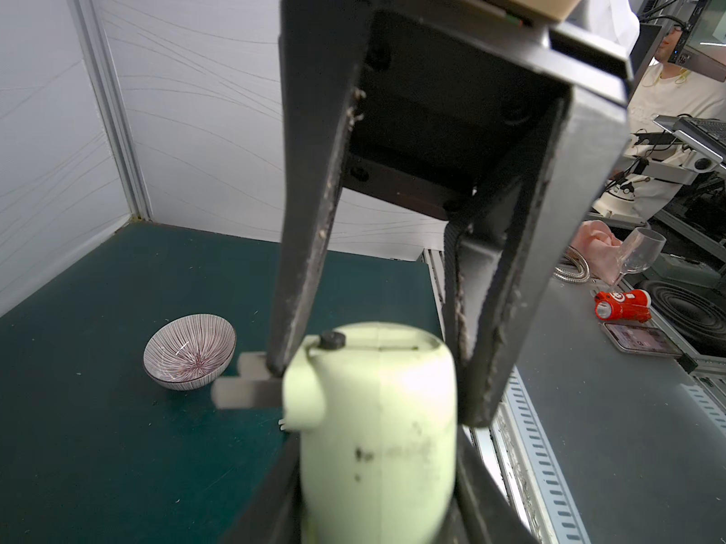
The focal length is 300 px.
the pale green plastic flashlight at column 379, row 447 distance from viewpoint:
0.063 metres.
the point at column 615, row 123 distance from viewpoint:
0.066 metres.
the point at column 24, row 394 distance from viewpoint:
0.413 metres.
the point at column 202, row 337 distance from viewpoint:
0.480 metres.
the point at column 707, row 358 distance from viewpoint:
0.596 metres.
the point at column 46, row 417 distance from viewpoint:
0.396 metres.
